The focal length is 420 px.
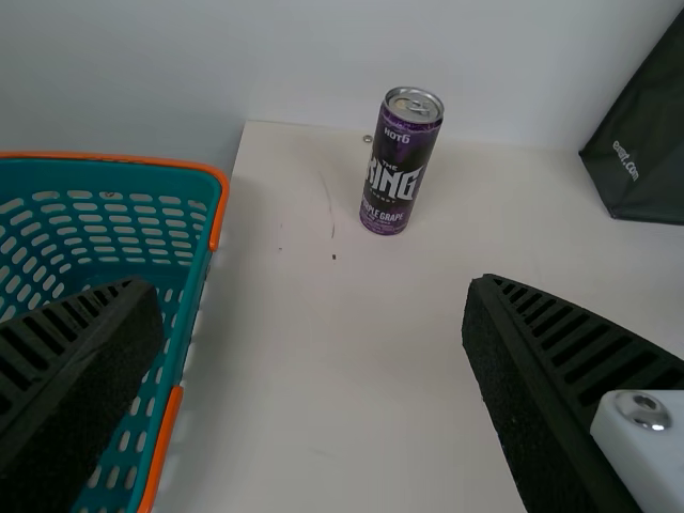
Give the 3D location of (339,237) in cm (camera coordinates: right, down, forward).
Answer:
(-0.3, -1.3, 46.2)

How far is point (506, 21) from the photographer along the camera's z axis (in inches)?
18.28

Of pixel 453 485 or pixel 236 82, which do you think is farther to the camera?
pixel 236 82

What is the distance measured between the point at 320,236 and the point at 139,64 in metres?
0.314

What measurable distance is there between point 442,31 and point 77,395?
0.511 meters

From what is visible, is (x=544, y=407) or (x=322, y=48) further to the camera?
(x=322, y=48)

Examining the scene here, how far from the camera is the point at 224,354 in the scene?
0.370 metres

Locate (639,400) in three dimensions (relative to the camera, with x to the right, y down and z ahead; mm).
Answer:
(46, 23, 64)

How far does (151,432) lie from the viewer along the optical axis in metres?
0.269

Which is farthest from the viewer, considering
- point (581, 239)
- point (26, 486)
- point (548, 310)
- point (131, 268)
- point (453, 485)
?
point (131, 268)

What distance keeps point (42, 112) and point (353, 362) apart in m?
0.541

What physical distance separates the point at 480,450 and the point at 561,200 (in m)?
0.345

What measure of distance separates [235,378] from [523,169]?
1.487ft

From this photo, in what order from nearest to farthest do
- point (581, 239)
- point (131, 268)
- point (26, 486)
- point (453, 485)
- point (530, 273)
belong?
point (26, 486)
point (453, 485)
point (530, 273)
point (581, 239)
point (131, 268)

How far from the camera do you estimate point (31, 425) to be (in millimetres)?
67

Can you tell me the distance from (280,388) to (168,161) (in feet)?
0.885

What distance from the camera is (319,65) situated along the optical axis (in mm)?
508

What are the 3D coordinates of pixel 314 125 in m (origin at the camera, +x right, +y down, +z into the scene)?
(-0.038, -0.171, 0.575)

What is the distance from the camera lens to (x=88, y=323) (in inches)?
3.66

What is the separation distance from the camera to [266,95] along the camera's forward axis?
0.540m

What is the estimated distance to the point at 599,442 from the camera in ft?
0.211

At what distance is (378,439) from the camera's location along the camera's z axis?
339 millimetres
